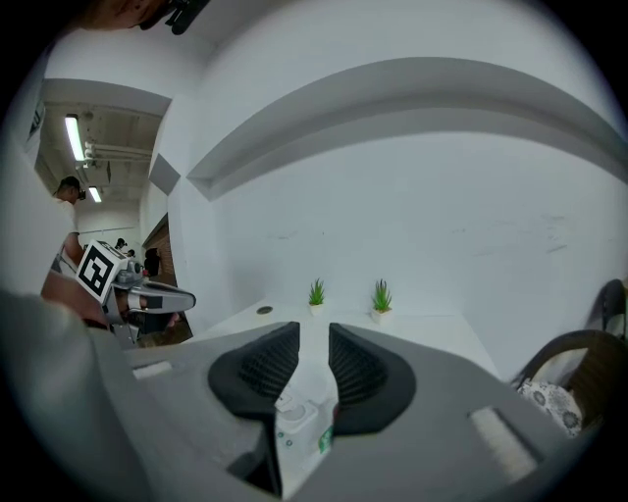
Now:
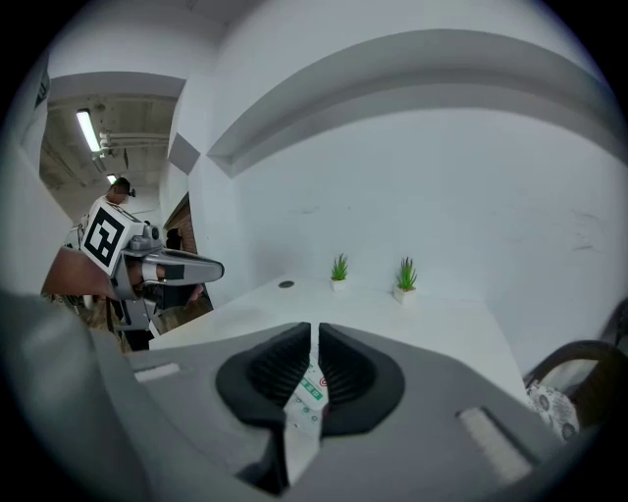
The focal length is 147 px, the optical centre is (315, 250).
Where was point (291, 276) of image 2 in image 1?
[269, 301]
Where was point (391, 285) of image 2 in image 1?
[367, 307]
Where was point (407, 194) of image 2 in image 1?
[377, 219]
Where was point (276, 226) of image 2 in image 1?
[253, 252]
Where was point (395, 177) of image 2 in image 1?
[366, 204]
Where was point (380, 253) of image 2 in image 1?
[354, 276]
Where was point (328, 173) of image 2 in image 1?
[302, 200]
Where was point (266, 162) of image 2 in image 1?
[244, 187]
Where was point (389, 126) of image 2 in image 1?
[359, 155]
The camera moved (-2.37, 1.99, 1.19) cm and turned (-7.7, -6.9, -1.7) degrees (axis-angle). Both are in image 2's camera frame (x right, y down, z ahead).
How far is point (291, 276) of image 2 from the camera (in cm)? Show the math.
Same point in image 1: (269, 301)
Lens distortion: small
Corrected for the turn = (269, 301) rotated by (7.7, 6.9, 1.7) degrees = (288, 278)
Shift in x = 288 - 291 = -3 px, too small to triangulate
Depth by eye ≈ 69.5 cm
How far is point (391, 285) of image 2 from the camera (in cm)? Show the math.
Same point in image 1: (367, 307)
Lens distortion: small
Corrected for the turn = (367, 307) rotated by (7.7, 6.9, 1.7) degrees = (384, 289)
Shift in x = 384 - 391 = -7 px, too small to triangulate
Depth by eye ≈ 45.9 cm
